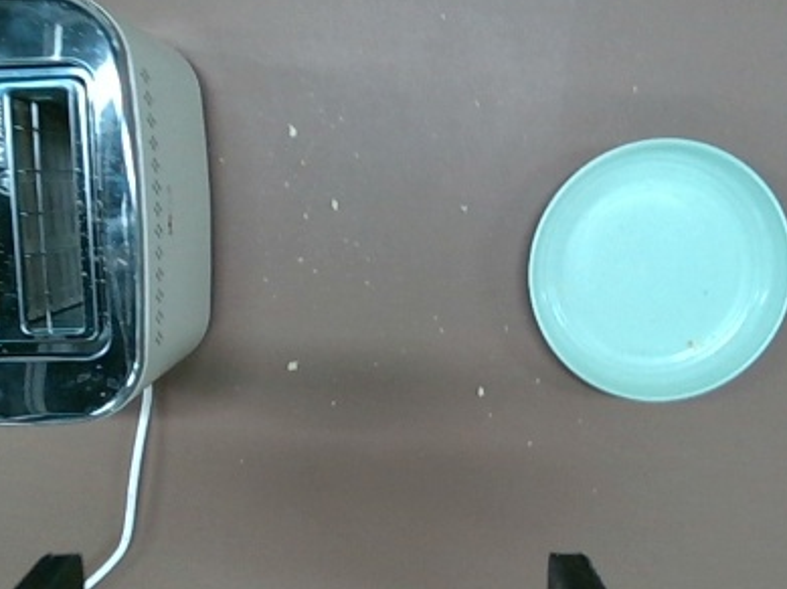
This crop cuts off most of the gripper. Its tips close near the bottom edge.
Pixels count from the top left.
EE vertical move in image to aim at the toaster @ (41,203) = up
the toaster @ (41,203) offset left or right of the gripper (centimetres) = left by 18.6
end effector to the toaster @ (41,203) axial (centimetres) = 31.1
